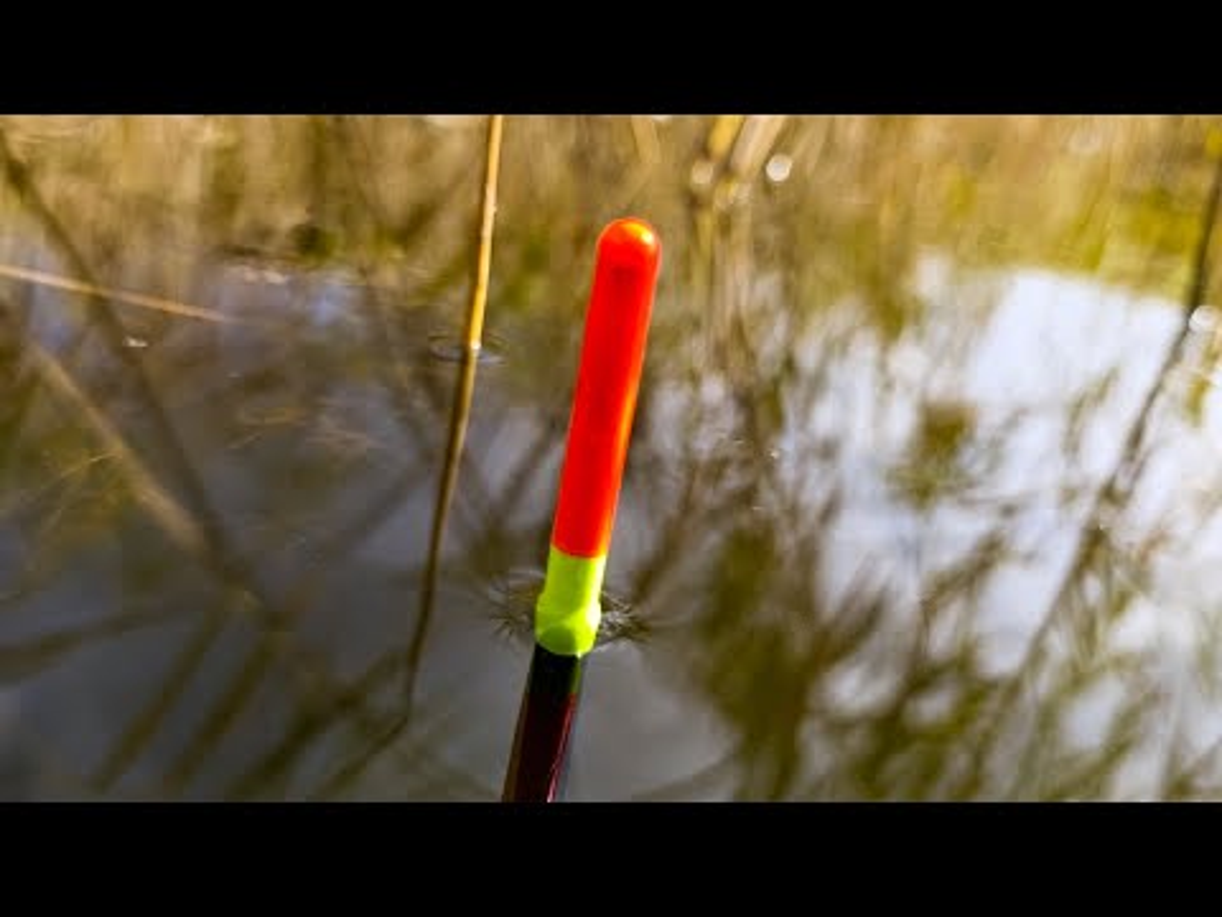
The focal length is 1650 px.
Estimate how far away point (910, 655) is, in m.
0.200
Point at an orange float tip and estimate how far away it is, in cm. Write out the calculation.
Location: (607, 385)
Edges: (579, 556), (635, 217)
Span in the image = sqrt((635 - 579)^2 + (556 - 217)^2) = 344 px
Actual span ≈ 3.7 cm
Distance = focal length * actual span / span in the image = 1650 * 3.7 / 344 = 17.7 cm
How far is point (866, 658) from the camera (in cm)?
19.9
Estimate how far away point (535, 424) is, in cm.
23.9
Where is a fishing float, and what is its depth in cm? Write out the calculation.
Location: (584, 503)
Edges: (533, 798), (635, 222)
Span in the image = sqrt((635 - 533)^2 + (798 - 222)^2) = 585 px
Actual span ≈ 6.4 cm
Distance = focal length * actual span / span in the image = 1650 * 6.4 / 585 = 18.1 cm
